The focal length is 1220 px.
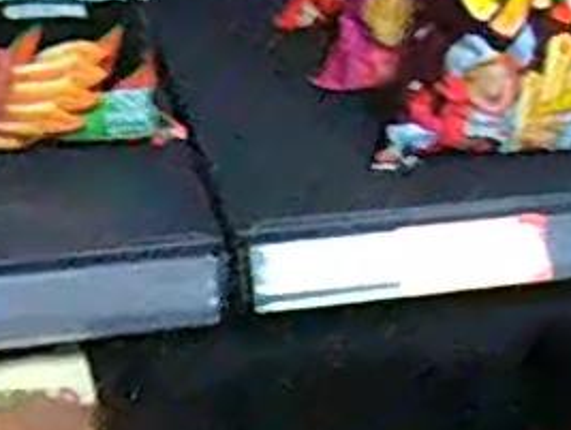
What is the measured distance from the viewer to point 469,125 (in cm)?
69.9

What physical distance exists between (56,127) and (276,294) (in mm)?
151

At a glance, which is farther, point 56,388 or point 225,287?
point 56,388

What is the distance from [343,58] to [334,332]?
0.596 feet

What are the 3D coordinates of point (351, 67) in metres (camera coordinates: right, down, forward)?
(0.041, -0.091, 0.761)

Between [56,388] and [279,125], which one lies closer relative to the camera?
[279,125]

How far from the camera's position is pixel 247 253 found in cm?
66.0

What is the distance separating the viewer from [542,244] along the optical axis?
0.719m

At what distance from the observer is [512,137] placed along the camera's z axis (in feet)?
2.345

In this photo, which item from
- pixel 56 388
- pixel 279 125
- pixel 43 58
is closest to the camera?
pixel 43 58

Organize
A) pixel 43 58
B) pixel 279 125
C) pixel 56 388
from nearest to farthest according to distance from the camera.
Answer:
pixel 43 58
pixel 279 125
pixel 56 388

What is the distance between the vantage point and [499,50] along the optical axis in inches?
26.41

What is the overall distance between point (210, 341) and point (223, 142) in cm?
12.7

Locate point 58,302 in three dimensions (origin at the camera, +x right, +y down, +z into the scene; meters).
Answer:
(-0.120, 0.046, 0.637)

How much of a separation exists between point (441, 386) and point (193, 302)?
0.500 ft

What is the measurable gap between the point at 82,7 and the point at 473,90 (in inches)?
8.63

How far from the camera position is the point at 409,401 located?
693 millimetres

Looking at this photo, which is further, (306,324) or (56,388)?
(56,388)

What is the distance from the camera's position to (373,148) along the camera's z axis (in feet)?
2.355

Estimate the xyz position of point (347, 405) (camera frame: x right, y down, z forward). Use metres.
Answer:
(0.035, 0.108, 0.693)

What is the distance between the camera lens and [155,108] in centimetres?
68.9

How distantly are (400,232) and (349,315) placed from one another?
5.4 centimetres

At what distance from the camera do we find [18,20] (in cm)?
63.2
